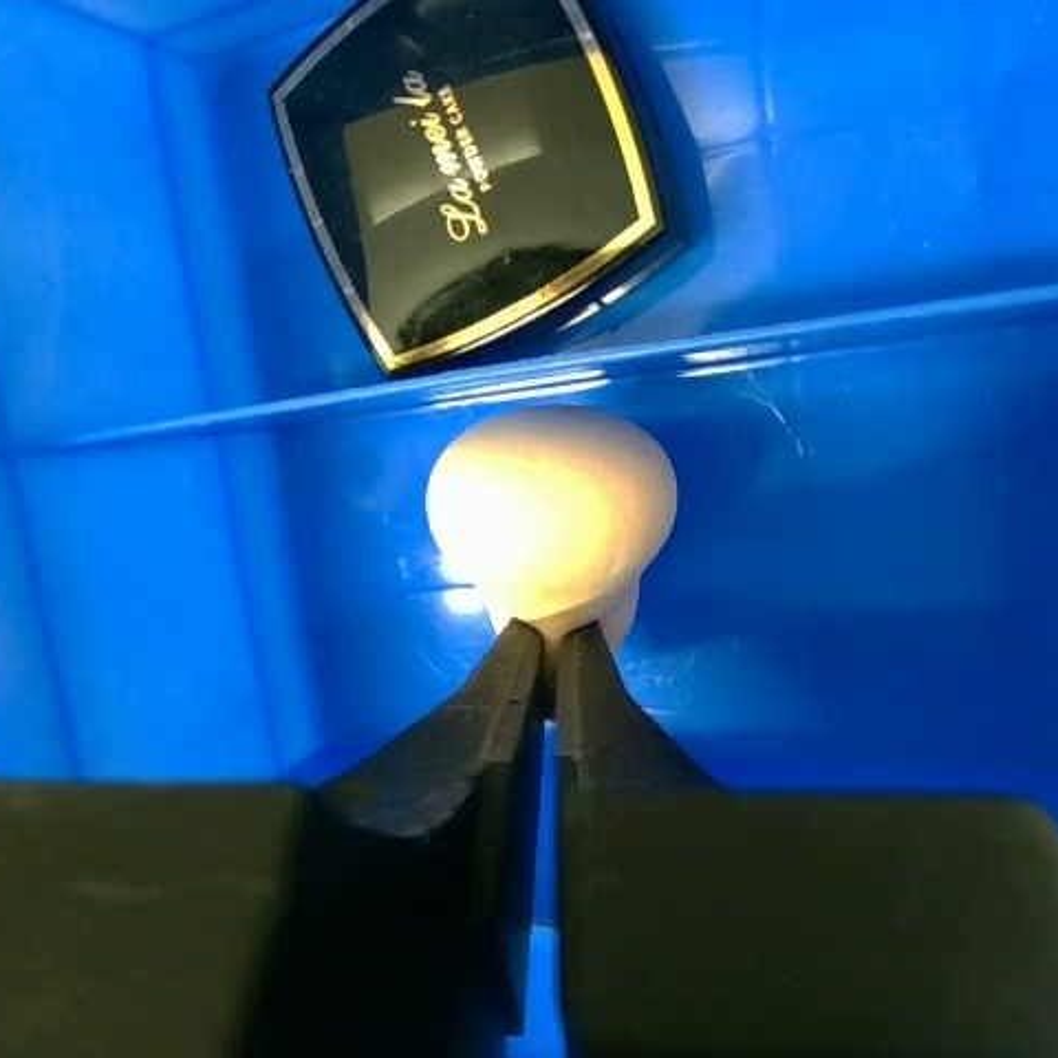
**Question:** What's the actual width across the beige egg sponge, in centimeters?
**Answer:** 3.8 cm

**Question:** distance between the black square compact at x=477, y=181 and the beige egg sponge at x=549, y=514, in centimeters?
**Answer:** 6.2 cm

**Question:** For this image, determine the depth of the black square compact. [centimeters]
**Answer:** 14.8 cm

